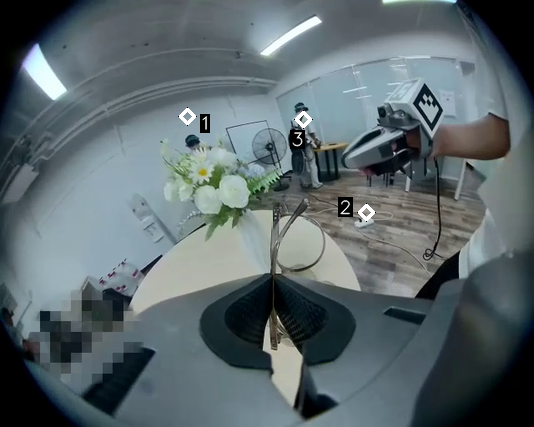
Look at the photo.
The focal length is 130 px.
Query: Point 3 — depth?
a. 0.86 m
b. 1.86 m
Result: b
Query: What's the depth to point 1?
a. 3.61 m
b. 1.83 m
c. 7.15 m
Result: b
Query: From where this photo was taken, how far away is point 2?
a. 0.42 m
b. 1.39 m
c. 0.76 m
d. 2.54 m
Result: b
